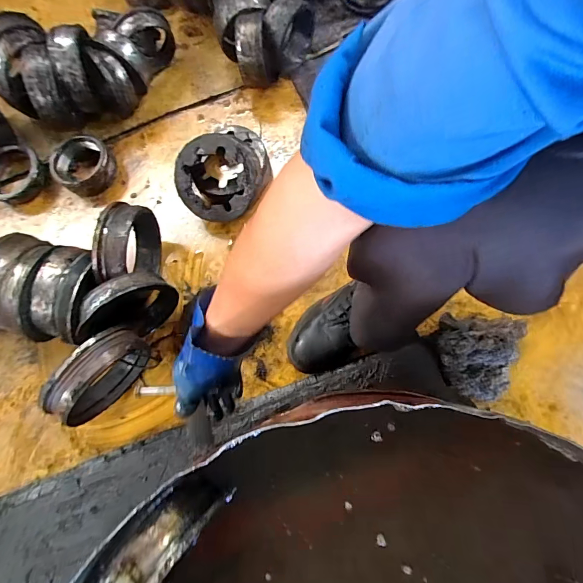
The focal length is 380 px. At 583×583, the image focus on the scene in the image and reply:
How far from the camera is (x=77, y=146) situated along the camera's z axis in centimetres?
84.2

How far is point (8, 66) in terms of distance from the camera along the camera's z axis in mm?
759

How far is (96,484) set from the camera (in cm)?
66.8

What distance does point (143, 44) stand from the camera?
2.973 feet

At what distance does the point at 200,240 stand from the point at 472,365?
0.597 meters

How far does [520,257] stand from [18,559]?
87.2 centimetres

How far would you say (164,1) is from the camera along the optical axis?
94.7 cm

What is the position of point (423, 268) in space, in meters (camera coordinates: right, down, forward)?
(0.102, -0.018, 0.293)

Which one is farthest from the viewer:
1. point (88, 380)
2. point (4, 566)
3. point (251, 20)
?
point (251, 20)

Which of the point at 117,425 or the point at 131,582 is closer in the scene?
the point at 131,582

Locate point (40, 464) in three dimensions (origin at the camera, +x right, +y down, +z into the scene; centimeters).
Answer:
(-46.9, 32.3, 70.7)

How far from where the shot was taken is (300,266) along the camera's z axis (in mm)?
313

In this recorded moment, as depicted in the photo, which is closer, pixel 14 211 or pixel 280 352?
pixel 280 352

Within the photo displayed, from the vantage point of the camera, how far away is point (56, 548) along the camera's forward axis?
64.5 cm

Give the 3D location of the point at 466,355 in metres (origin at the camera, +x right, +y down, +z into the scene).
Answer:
(0.304, 0.110, 0.656)

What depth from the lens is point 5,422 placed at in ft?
2.410

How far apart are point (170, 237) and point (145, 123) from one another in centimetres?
29.3

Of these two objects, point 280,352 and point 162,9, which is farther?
point 162,9

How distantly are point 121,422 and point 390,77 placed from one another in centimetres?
73.5

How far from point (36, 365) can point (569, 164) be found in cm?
89.3

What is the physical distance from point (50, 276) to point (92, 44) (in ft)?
1.638

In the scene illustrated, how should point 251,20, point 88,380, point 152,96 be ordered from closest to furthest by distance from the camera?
point 88,380
point 251,20
point 152,96

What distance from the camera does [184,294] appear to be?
0.775 metres
